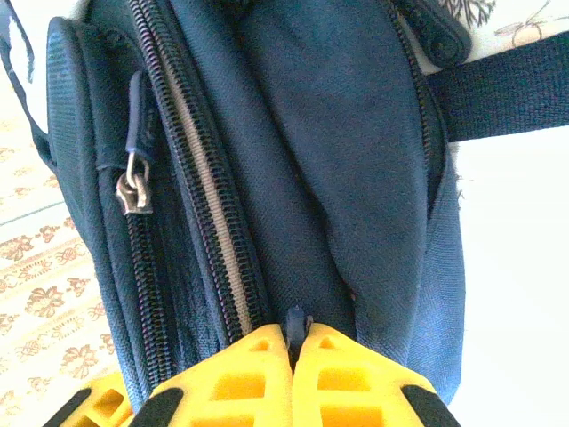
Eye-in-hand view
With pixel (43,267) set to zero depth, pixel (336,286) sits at -62.1 cm.
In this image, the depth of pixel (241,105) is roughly 9.6 cm.
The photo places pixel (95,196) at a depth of 10.4 cm.
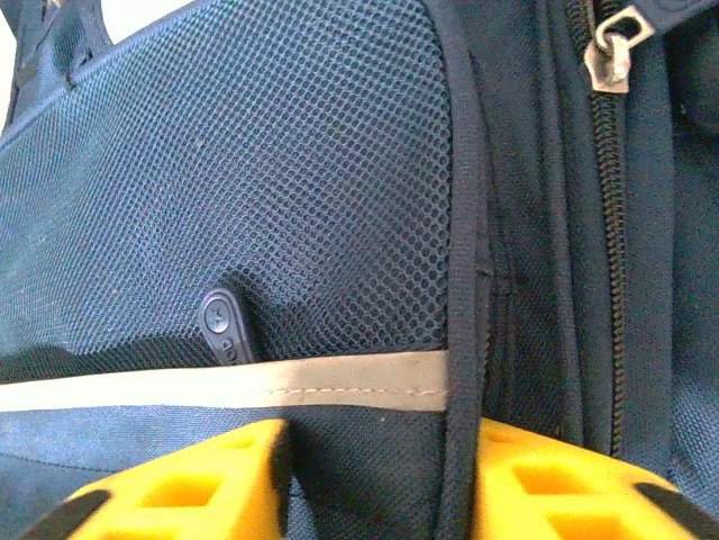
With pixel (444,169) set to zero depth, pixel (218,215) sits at 2.1 cm.
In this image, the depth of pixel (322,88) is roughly 8.9 cm.
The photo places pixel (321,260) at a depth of 8.9 cm.
